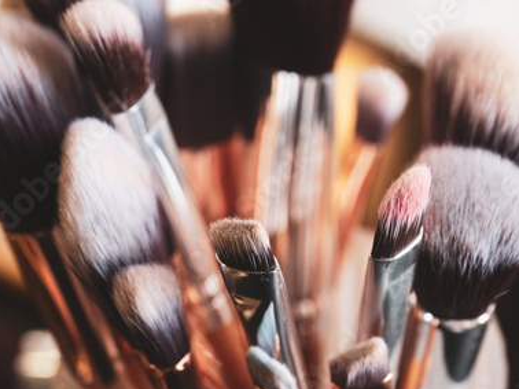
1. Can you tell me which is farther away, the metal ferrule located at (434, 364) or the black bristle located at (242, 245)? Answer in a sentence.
The farther one is the metal ferrule.
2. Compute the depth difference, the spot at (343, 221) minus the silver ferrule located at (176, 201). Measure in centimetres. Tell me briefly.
Close to 5.5 cm.
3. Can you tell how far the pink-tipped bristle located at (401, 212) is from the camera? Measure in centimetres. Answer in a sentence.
Its depth is about 22.6 cm.
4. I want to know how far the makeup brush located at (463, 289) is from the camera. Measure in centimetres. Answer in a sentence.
The depth is 24.6 cm.
